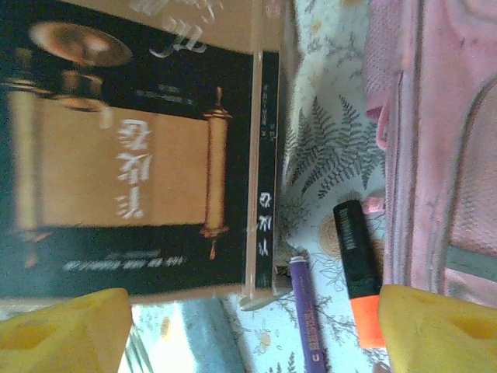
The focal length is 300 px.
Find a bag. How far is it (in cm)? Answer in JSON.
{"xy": [430, 66], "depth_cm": 15.2}
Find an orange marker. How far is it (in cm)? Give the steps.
Pixel: (363, 279)
Edges: (347, 201), (377, 348)
Size in the image = √((377 - 347)² + (348 - 201)²) = 150 px
Physical size ≈ 10.5 cm
Distance from the camera = focal length × physical size / size in the image = 300 × 10.5 / 150 = 21.0 cm
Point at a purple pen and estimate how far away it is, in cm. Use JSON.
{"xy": [299, 270], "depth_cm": 26.6}
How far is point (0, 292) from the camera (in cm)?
13.0
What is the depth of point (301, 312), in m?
0.253
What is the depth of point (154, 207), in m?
0.153
